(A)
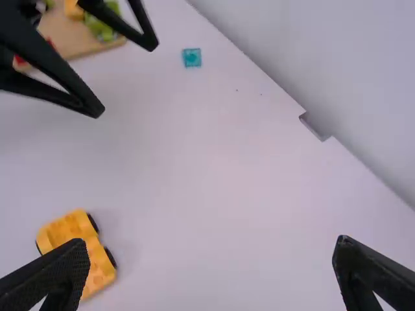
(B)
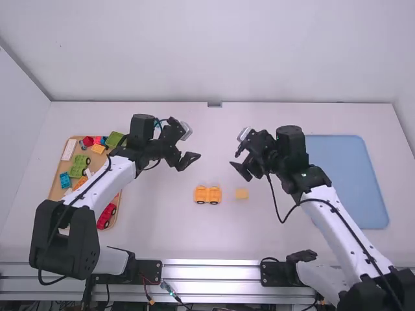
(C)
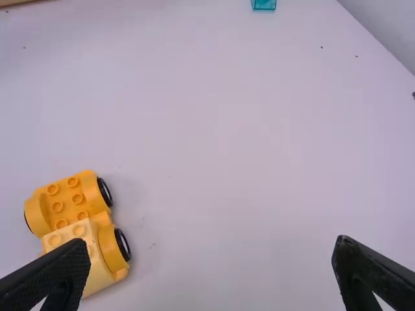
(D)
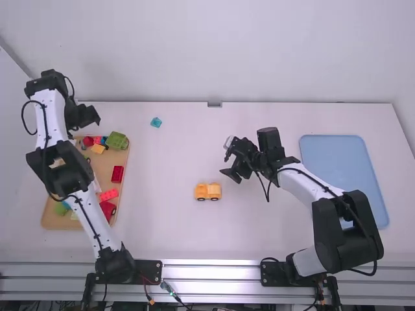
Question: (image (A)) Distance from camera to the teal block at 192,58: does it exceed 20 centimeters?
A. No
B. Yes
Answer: B

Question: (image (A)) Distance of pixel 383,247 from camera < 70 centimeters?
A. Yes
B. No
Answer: A

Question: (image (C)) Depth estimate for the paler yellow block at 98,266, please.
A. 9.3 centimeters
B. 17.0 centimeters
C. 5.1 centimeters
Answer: B

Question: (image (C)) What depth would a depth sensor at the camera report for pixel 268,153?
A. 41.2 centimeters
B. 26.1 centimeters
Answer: B

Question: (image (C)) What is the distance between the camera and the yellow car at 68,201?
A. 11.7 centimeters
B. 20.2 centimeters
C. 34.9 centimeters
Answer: B

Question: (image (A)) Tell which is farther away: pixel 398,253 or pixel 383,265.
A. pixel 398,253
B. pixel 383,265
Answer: A

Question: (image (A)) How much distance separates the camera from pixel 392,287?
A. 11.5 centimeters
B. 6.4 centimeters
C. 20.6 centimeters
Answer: B

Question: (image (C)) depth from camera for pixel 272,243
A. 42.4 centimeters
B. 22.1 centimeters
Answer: B

